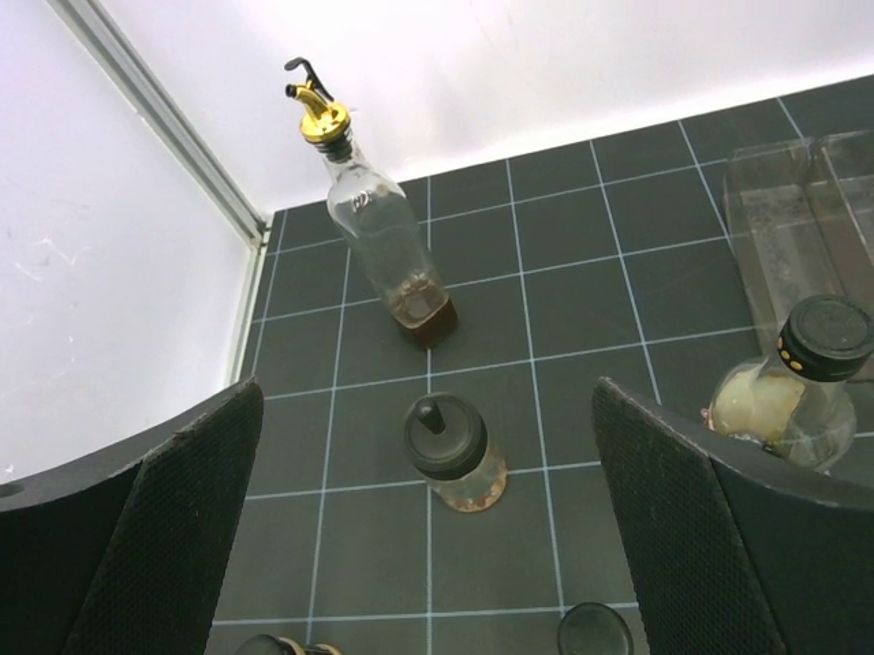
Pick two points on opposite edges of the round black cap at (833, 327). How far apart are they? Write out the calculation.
True size: about 3.5 cm
Edge pixels: (808, 378), (848, 299)
Apparent size = sqrt((848 - 808)^2 + (378 - 299)^2) = 89 px
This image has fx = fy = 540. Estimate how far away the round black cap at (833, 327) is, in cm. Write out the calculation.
Distance = focal length * true size / apparent size = 540 * 3.5 / 89 = 21.2 cm
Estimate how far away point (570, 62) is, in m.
0.59
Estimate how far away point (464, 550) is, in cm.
44.1
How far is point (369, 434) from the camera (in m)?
0.52
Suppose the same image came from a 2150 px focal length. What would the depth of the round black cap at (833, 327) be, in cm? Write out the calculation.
Distance = focal length * true size / apparent size = 2150 * 3.5 / 89 = 84.6 cm
